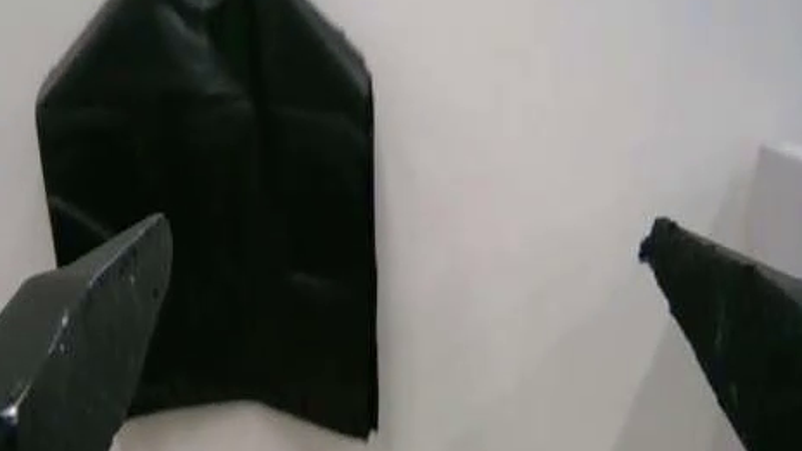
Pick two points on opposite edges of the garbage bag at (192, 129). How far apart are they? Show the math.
Physical size ≈ 29.7 cm
Edges: (39, 132), (372, 126)
Size in pixels = sqrt((372 - 39)^2 + (132 - 126)^2) = 333 px
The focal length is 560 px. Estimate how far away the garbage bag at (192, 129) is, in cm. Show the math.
Distance from the camera = focal length * physical size / size in pixels = 560 * 29.7 / 333 = 49.9 cm
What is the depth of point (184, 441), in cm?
60.9
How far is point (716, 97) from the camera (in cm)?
50.5
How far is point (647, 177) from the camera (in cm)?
52.3
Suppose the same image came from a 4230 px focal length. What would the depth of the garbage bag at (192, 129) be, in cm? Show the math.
Distance from the camera = focal length * physical size / size in pixels = 4230 * 29.7 / 333 = 377.3 cm
